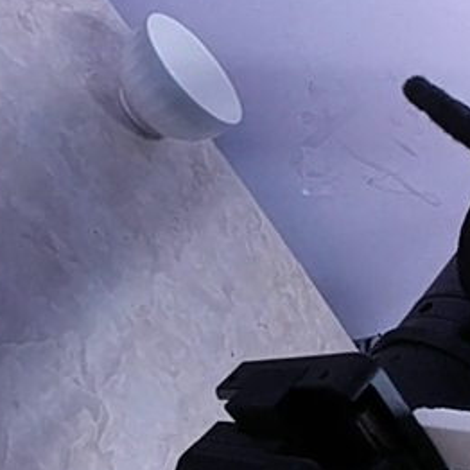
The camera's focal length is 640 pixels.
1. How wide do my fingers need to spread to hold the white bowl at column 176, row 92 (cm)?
10.3 cm.
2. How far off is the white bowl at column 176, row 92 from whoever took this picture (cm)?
46.4 cm.
